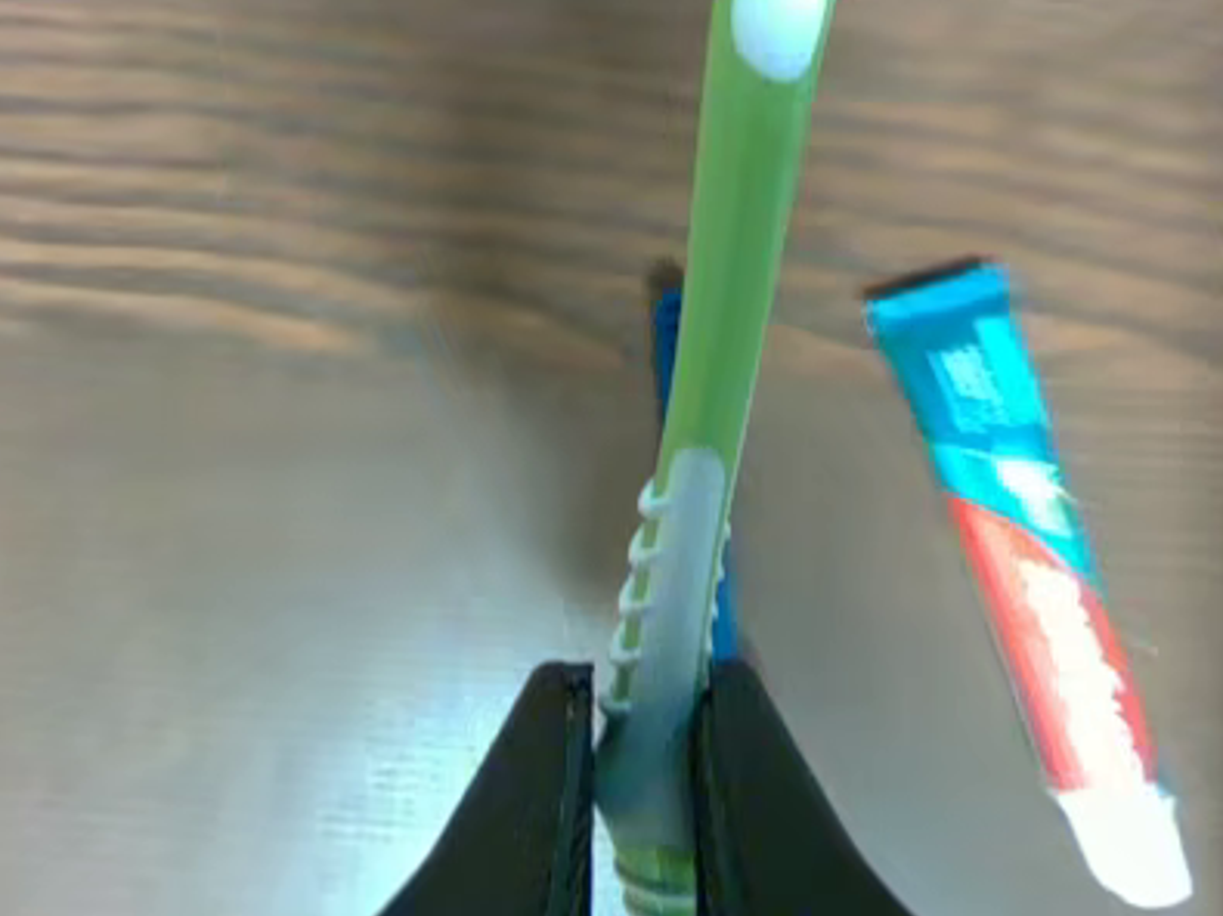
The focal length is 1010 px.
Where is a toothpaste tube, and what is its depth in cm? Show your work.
Pixel: (939, 314)
Endpoints: (986, 608), (1098, 573)
Size in pixels = sqrt((1098 - 986)^2 + (608 - 573)^2) = 117 px
True size ≈ 2.7 cm
Depth = focal length * true size / size in pixels = 1010 * 2.7 / 117 = 23.3 cm
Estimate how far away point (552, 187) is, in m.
0.25
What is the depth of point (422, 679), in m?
0.24
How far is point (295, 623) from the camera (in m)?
0.24
